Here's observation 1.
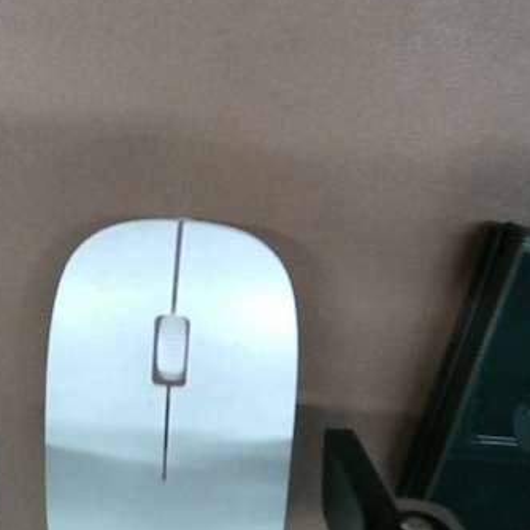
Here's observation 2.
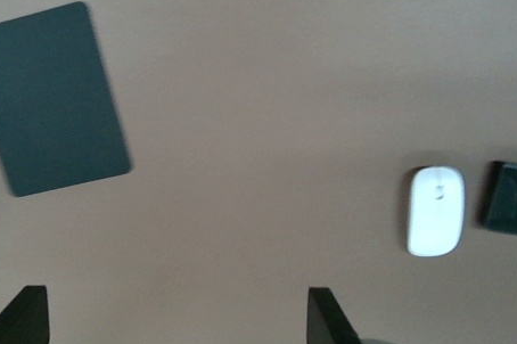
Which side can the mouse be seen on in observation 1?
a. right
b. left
b
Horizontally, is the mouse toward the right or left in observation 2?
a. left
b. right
b
